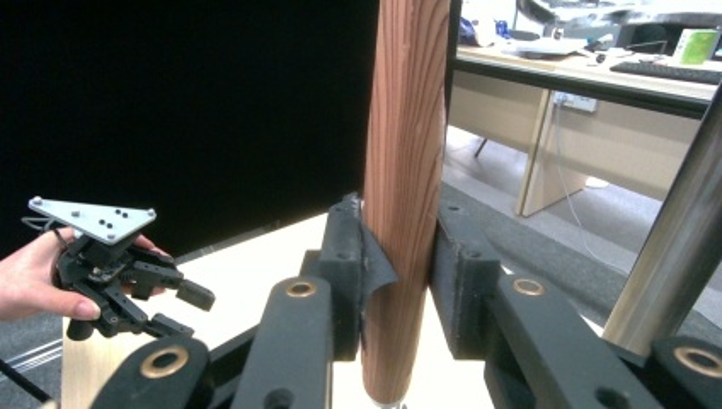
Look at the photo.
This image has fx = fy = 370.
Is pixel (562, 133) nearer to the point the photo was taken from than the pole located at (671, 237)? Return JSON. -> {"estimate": false}
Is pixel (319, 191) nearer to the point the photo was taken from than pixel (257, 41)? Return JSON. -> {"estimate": false}
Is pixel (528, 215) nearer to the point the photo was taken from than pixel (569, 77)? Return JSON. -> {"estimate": false}
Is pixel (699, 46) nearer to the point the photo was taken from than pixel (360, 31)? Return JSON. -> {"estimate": false}
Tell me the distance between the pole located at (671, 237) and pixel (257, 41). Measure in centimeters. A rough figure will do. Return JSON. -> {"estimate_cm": 98}
